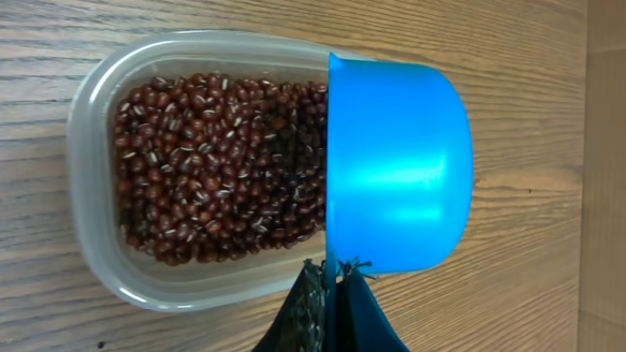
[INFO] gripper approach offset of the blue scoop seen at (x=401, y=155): 0.7 inches
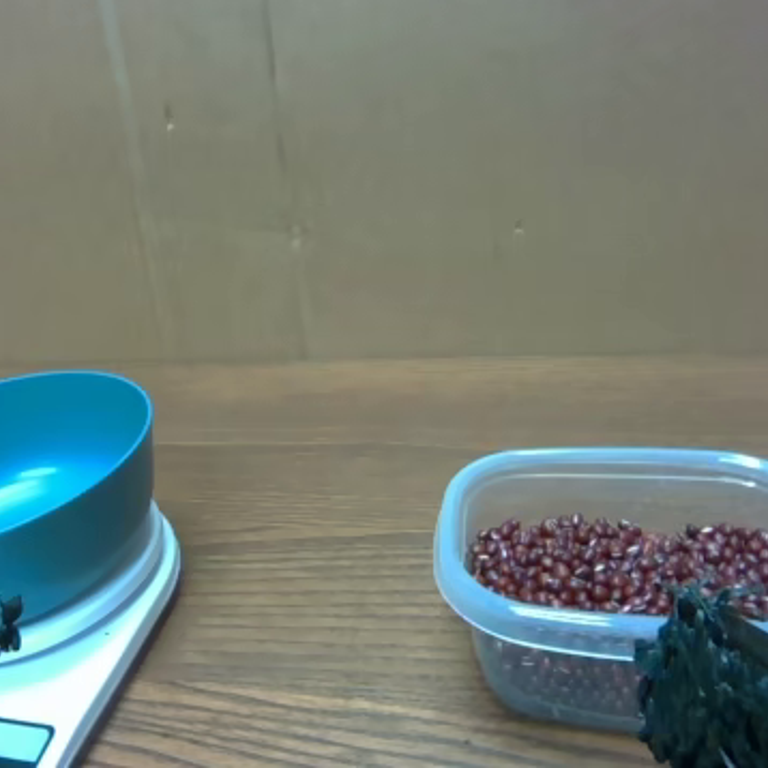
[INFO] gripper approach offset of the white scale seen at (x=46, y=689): 5.8 inches
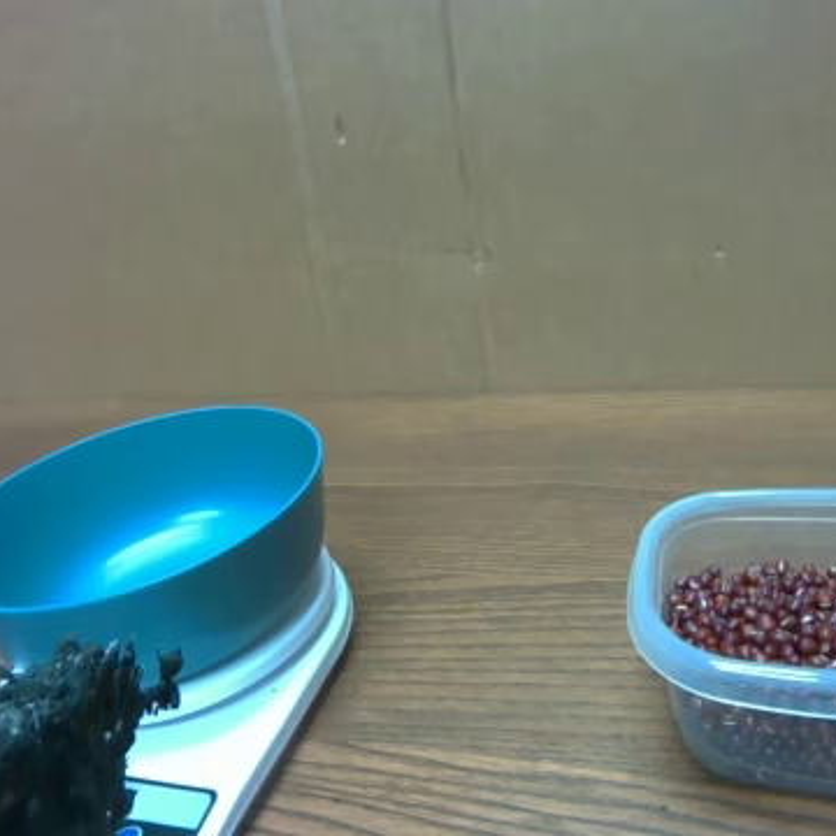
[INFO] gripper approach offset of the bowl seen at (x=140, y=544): 10.5 inches
